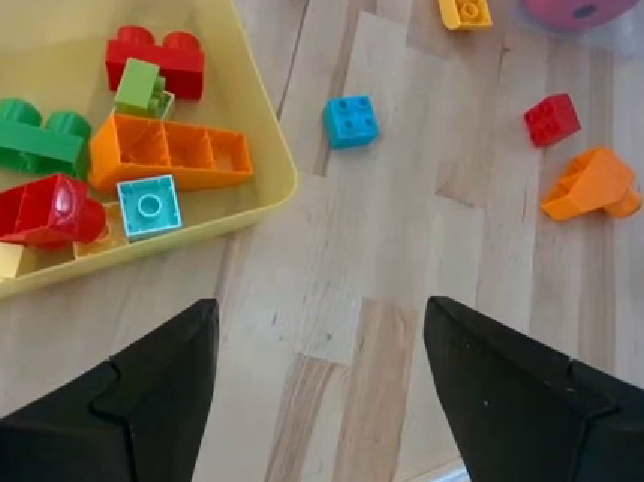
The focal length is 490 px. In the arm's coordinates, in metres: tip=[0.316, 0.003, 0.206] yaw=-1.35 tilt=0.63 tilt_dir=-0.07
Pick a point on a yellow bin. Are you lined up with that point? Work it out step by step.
Yellow bin: pixel (247, 108)
Where the gripper would land, going straight down: (230, 342)
Error right in the picture ≈ 0.006 m
Error up in the picture ≈ 0.158 m
Picture right, in the arm's axes = (cos(yaw), sin(yaw)) = (cos(-1.35), sin(-1.35)) = (0.219, -0.976)
Picture up, in the arm's axes = (-sin(yaw), cos(yaw)) = (0.976, 0.219)
Move = error right × picture right + error up × picture up = 0.006 × (0.219, -0.976) + 0.158 × (0.976, 0.219) = (0.156, 0.029) m
Goal = tip + move = (0.316, 0.003) + (0.156, 0.029) = (0.472, 0.032) m
Distance to move = √(0.156² + 0.029²) = 0.159 m
Lined up (within 0.02 m)? 0.159 ≥ 0.02, so no
